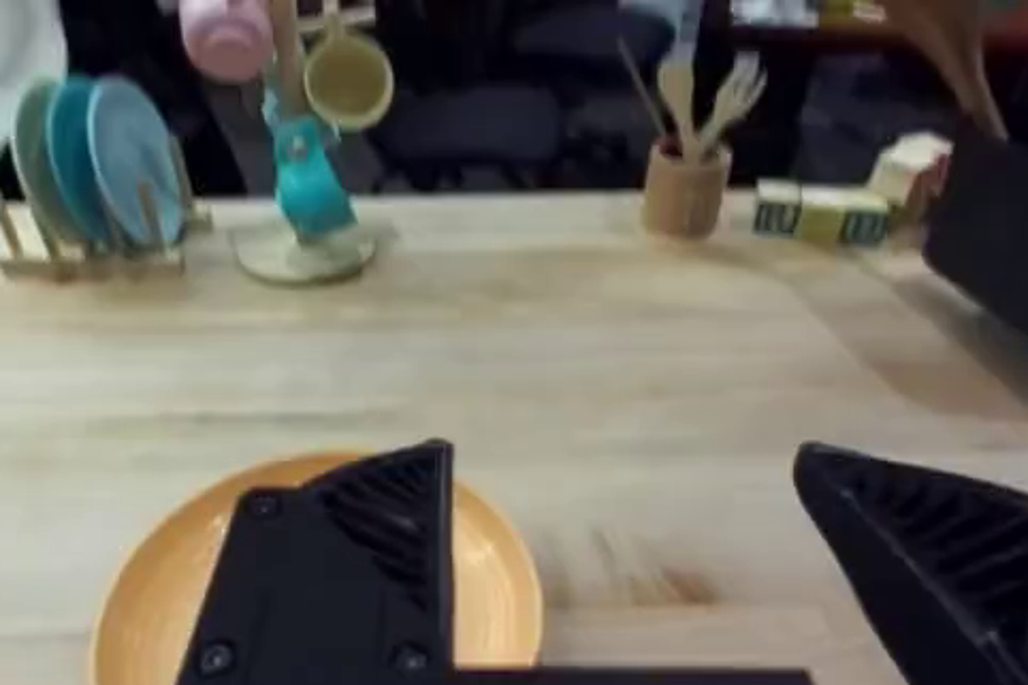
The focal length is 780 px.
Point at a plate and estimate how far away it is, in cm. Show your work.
Location: (126, 129)
Edge pixels: (117, 77), (148, 243)
Apparent size = √((148 − 117)² + (243 − 77)²) = 169 px
Actual size ≈ 12.3 cm
Distance = focal length × actual size / apparent size = 780 × 12.3 / 169 = 56.8 cm
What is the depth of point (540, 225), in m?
0.56
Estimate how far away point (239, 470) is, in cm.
36.8
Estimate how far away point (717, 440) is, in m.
0.40
